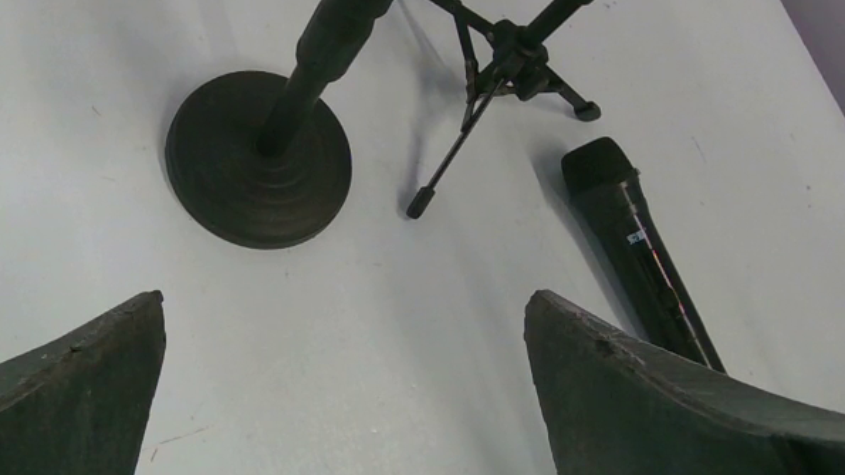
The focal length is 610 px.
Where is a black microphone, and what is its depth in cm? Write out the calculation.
Position in the image: (600, 171)
Endpoints: (615, 276), (668, 253)
Apparent span = √((668 − 615)² + (276 − 253)²) = 58 px
Physical span ≈ 3.8 cm
Distance = focal length × physical span / apparent span = 610 × 3.8 / 58 = 40.0 cm
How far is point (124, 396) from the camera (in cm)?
12.2
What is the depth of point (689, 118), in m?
0.536
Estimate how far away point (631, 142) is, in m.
0.496
